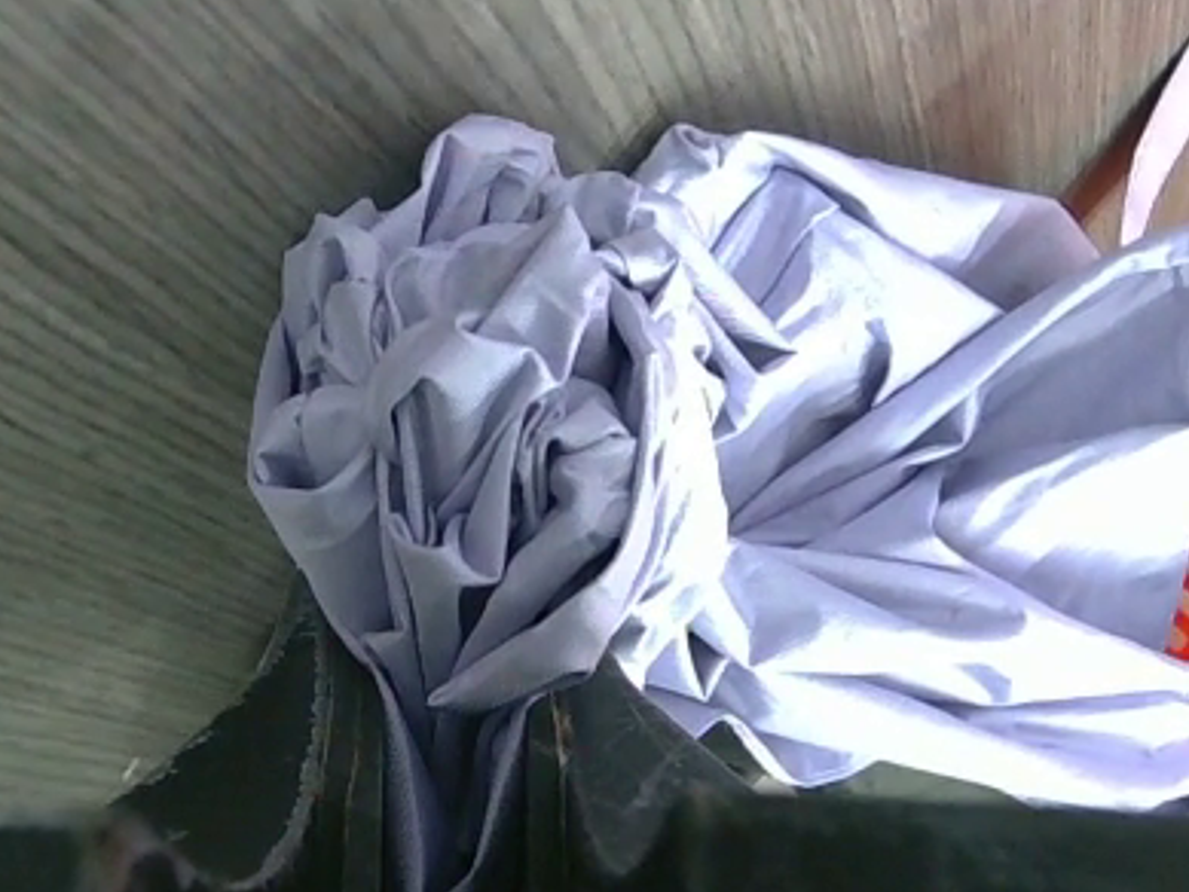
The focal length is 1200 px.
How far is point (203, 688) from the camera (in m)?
0.17
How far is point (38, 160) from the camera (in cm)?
10.4
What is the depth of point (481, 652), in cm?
11.3
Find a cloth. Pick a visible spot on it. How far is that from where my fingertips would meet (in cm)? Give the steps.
Where the fingertips would meet: pixel (449, 605), depth ≈ 14.9 cm
Cloth: pixel (790, 429), depth ≈ 17.8 cm
Forward = object depth - fingertip depth = 17.8 - 14.9 = 2.9 cm
Right of the fingertips ≈ 5.0 cm
Down from the fingertips ≈ -2.3 cm
Total distance = √(forward² + right² + down²) = √(2.9² + 5.0² + (-2.3)²) = 6.2 cm
